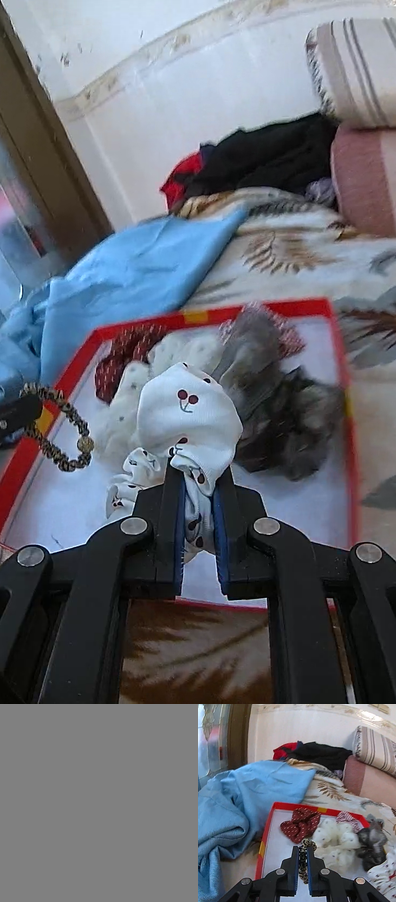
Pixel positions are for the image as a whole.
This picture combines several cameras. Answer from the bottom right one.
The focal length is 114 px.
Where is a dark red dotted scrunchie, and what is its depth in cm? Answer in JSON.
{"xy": [299, 825], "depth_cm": 21.8}
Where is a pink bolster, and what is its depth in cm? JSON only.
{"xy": [378, 783], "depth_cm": 50.5}
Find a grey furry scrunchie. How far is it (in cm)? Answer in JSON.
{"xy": [371, 842], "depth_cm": 18.6}
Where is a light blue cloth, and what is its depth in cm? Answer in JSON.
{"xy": [218, 814], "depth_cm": 16.5}
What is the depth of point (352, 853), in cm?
19.9
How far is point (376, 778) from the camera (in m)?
0.50
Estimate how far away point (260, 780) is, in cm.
40.4
